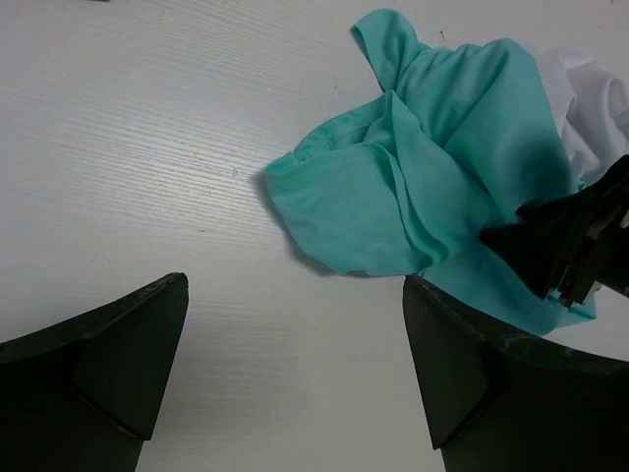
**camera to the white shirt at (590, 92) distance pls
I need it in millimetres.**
367 mm.

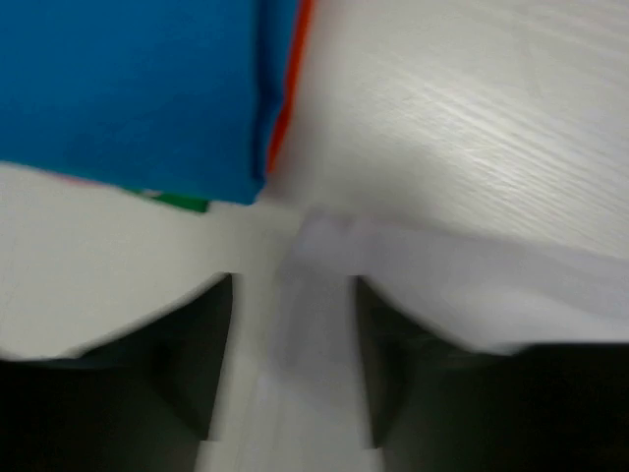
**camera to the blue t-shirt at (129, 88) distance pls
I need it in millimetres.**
112 mm.

